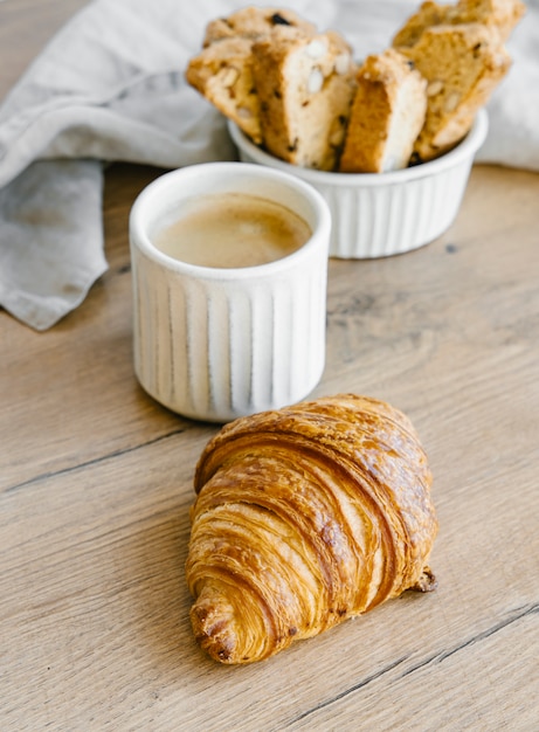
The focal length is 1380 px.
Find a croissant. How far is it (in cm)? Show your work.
Position in the image: (305, 523)
Edge pixels: (195, 635), (408, 420)
Apparent size = sqrt((408 - 195)**2 + (635 - 420)**2) = 303 px
True size ~ 10.8 cm
Distance = focal length * true size / apparent size = 1380 * 10.8 / 303 = 49.2 cm
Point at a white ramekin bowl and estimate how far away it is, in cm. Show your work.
Position in the image: (385, 197)
Edge pixels: (240, 159), (462, 197)
Apparent size = sqrt((462 - 240)**2 + (197 - 159)**2) = 225 px
True size ~ 10.7 cm
Distance = focal length * true size / apparent size = 1380 * 10.7 / 225 = 65.6 cm
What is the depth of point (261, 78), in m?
0.625
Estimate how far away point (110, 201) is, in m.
0.704
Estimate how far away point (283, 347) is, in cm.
56.5
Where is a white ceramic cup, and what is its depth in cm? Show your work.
Position in the image: (228, 308)
Edge pixels: (226, 420), (230, 163)
Apparent size = sqrt((230 - 226)**2 + (420 - 163)**2) = 257 px
True size ~ 10.5 cm
Distance = focal length * true size / apparent size = 1380 * 10.5 / 257 = 56.4 cm
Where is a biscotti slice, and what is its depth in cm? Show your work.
Position in the image: (304, 95)
Edge pixels: (298, 32), (310, 166)
Apparent size = sqrt((310 - 298)**2 + (166 - 32)**2) = 135 px
True size ~ 6.1 cm
Distance = focal length * true size / apparent size = 1380 * 6.1 / 135 = 62.4 cm
